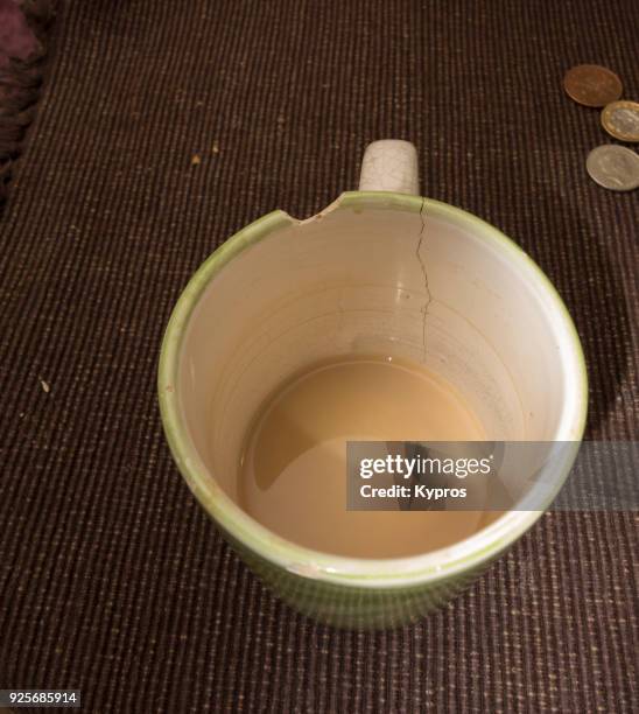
**Question:** Going by depth from the camera, is the milky tea in mug near (x=318, y=455) the nearer one relative to the green rim of mug near (x=280, y=545)?
**Answer:** no

**Question:** Checking: how far is the green rim of mug near (x=280, y=545) from the broken mug handle near (x=390, y=167) (cm)? A rough figure will do. Don't use digits.
**Answer:** eleven centimetres

**Question:** whats closer to the camera the copper coin near (x=592, y=85) or the broken mug handle near (x=390, y=167)
**Answer:** the broken mug handle

